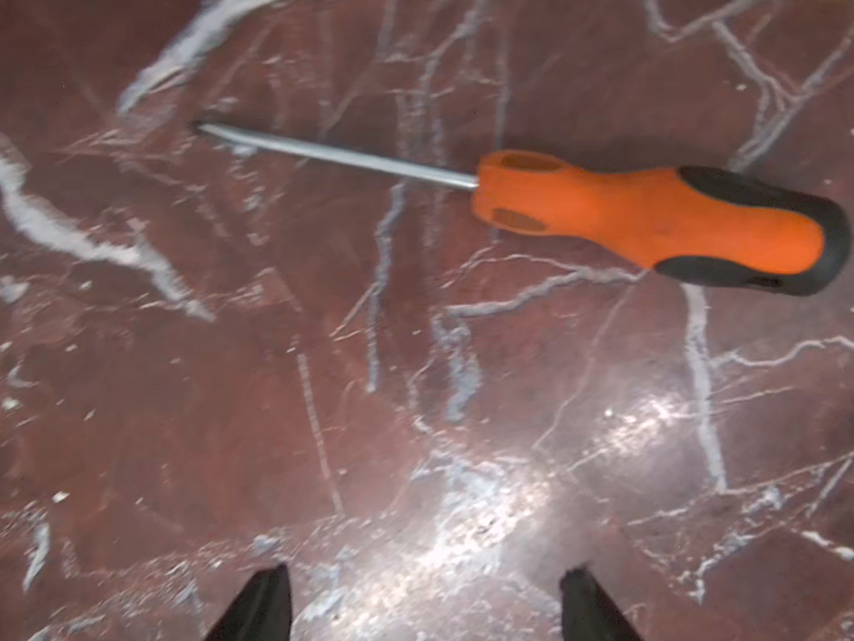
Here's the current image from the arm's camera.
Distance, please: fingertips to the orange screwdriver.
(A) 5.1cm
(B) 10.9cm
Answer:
(B)
